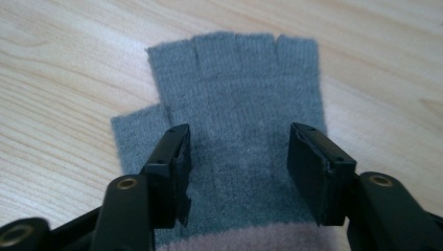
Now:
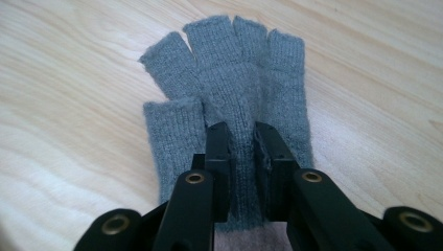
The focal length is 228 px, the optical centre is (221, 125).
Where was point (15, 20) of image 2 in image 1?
out of view
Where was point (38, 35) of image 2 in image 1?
out of view
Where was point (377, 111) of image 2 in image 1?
[352, 95]
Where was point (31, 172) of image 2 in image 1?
out of view
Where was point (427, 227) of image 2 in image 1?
on the gripper
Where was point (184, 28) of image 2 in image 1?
moved
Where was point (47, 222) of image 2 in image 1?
out of view
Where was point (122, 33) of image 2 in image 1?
[10, 26]
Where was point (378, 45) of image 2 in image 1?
[346, 11]
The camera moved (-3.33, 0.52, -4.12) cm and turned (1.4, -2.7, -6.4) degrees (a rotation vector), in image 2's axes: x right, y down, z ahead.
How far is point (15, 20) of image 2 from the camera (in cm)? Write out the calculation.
In image 1: out of view, so can't triangulate
Depth by eye ~ 19.1 cm
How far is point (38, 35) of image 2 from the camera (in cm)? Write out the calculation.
In image 1: out of view, so can't triangulate
Depth by eye ~ 18.7 cm
